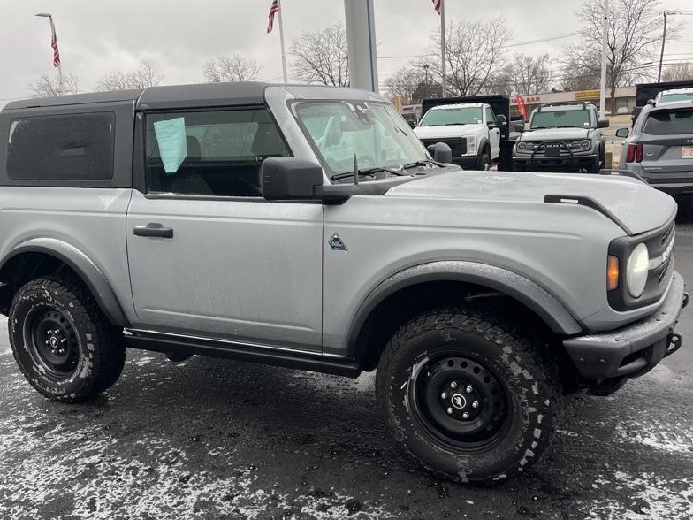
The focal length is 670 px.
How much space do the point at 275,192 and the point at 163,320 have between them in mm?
1244

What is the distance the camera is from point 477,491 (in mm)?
3033

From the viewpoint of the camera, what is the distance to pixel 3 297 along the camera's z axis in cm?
431

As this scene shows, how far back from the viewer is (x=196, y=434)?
3680 mm

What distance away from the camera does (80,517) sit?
2896 millimetres

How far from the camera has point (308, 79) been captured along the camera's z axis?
5228 cm

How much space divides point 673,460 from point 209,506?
2209 mm

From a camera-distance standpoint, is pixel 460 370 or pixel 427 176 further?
pixel 427 176

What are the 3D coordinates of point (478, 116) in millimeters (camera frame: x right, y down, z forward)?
(3050, -3319, 15521)

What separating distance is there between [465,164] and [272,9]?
12189 millimetres

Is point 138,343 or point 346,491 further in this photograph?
point 138,343

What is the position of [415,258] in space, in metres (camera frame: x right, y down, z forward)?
(0.31, -0.01, 3.00)

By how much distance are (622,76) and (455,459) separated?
74410 millimetres

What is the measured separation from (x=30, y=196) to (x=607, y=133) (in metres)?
39.5

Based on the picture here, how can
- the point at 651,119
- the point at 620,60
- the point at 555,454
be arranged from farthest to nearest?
the point at 620,60
the point at 651,119
the point at 555,454

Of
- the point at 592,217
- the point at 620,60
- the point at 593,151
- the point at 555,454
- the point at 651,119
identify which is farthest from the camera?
the point at 620,60

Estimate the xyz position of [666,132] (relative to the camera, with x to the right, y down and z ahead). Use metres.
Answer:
(4.46, -1.78, 9.42)

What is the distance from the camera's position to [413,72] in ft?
254

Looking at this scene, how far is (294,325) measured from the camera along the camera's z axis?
11.0 feet

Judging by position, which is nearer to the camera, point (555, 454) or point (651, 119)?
point (555, 454)

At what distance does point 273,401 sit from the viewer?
410cm

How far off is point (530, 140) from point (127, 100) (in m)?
11.8

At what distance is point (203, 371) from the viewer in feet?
15.3
